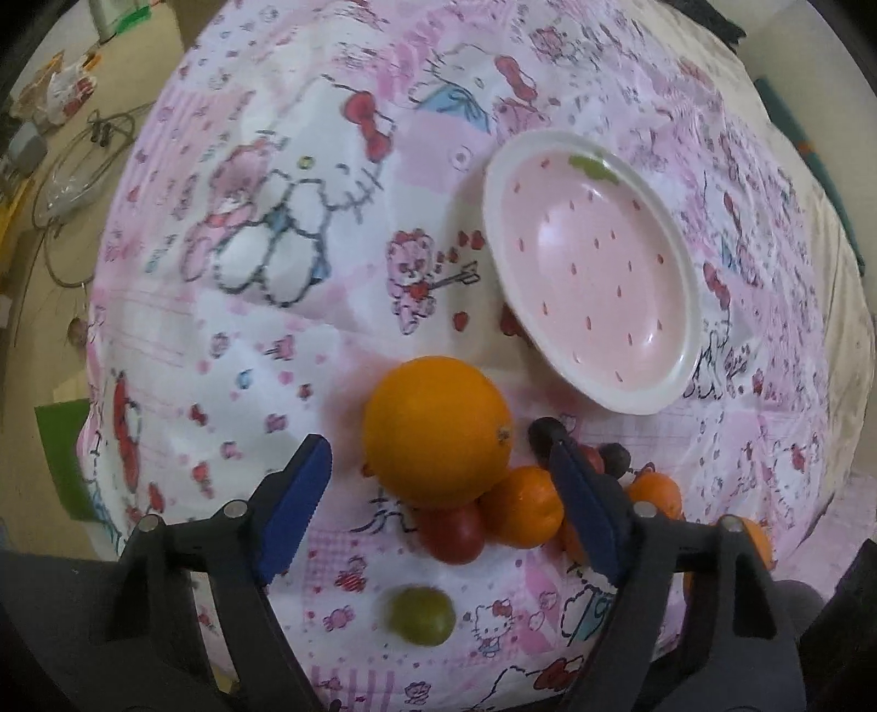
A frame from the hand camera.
Which half, top or bottom, does the plate near (595,270) occupy after the frame is given a three-quarter turn clockwise?
A) bottom
B) top
B) top
Pushing the plate near (595,270) from its left side in the image, would it travel toward the edge or the middle of the photo?
A) the middle
B) the edge
B) the edge
